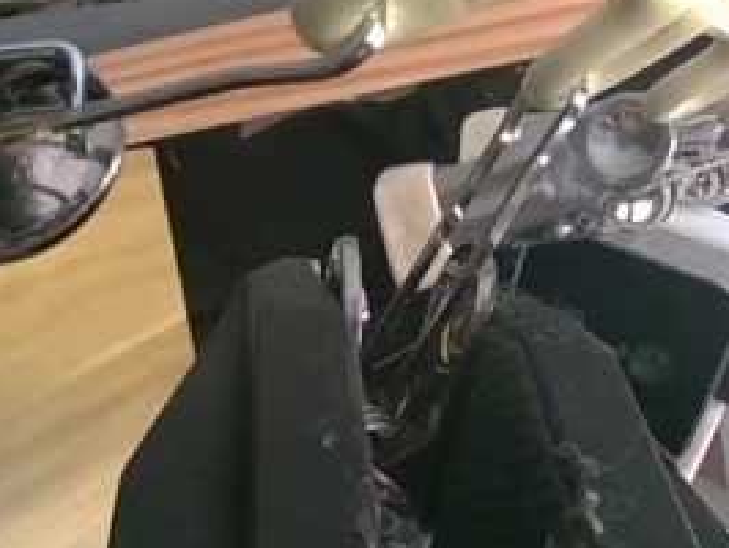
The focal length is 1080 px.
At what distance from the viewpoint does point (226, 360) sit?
78mm

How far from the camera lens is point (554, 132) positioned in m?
0.099

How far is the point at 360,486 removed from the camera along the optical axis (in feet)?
0.221

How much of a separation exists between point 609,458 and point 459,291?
2.6 cm

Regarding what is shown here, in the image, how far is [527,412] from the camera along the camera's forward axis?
2.98 inches

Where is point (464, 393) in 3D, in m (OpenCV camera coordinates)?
(0.008, 0.010, 0.088)

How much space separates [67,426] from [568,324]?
401mm

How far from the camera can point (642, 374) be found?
0.184 m

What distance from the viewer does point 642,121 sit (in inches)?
4.75

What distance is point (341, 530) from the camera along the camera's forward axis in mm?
64

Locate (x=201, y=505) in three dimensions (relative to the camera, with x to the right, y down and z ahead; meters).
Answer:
(-0.010, 0.014, 0.067)

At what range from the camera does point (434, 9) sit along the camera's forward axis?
0.082 m

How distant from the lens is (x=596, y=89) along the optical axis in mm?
98

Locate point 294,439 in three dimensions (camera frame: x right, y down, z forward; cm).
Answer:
(-0.5, 1.1, 6.9)
